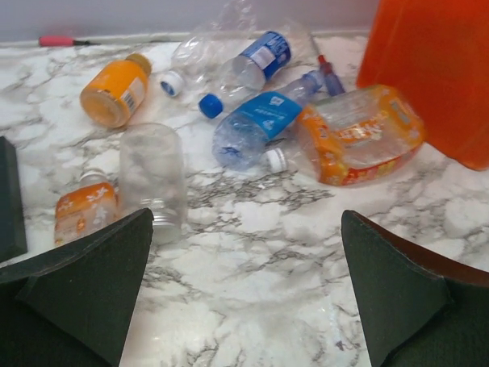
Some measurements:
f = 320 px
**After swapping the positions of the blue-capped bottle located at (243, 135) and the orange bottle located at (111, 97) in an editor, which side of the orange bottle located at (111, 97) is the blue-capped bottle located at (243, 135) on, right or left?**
Left.

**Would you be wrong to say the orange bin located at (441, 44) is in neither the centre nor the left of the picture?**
No.

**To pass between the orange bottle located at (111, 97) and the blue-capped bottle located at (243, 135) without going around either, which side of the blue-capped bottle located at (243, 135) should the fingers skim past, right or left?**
Left.

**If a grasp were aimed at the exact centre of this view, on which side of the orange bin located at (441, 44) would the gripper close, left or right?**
Left.

